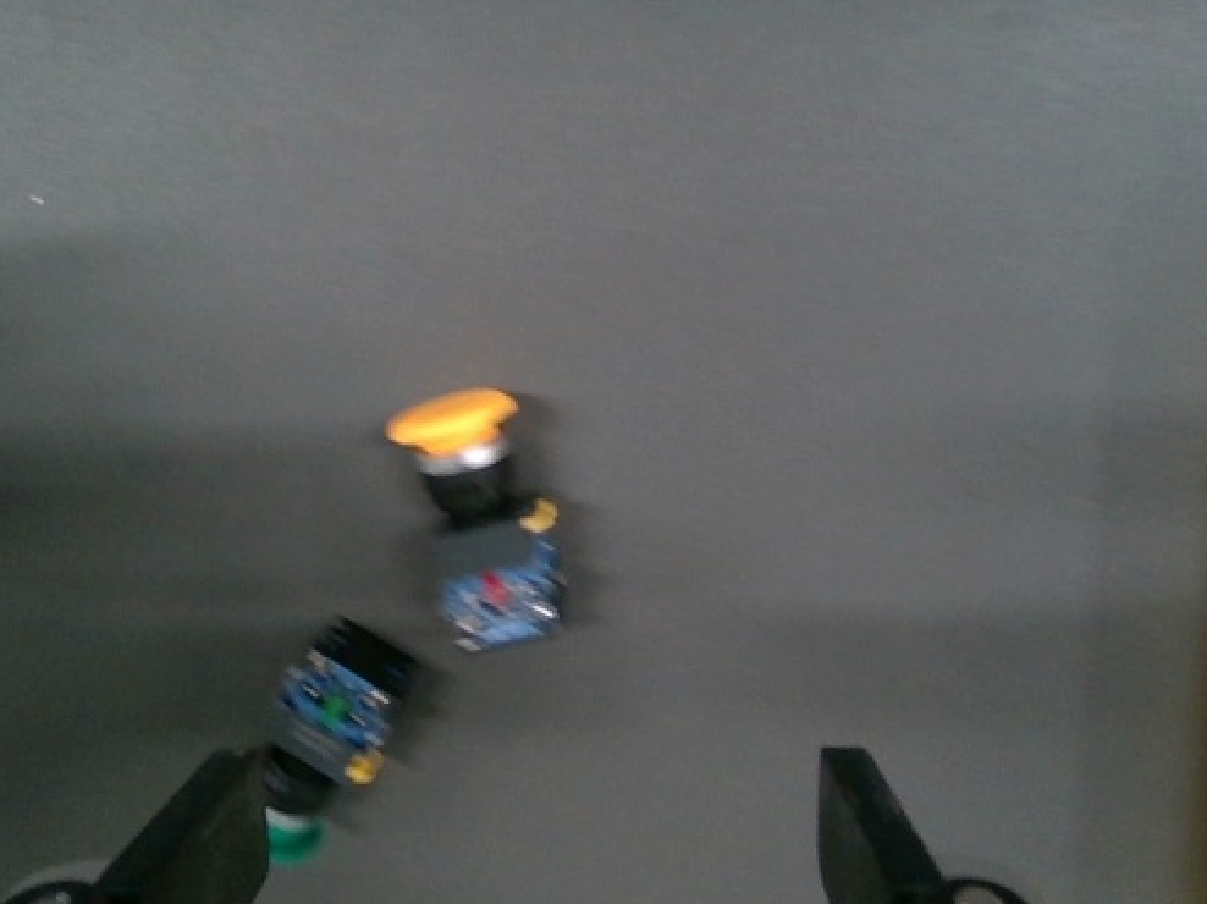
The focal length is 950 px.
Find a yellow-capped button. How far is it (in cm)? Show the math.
Position in the image: (458, 421)
Edges: (397, 442), (513, 403)
Size in the image = sqrt((513 - 397)**2 + (442 - 403)**2) = 122 px
Real size ~ 3.9 cm
Distance from the camera = focal length * real size / size in the image = 950 * 3.9 / 122 = 30.4 cm
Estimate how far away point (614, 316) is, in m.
0.306
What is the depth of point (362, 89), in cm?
29.6
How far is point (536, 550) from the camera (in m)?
0.304
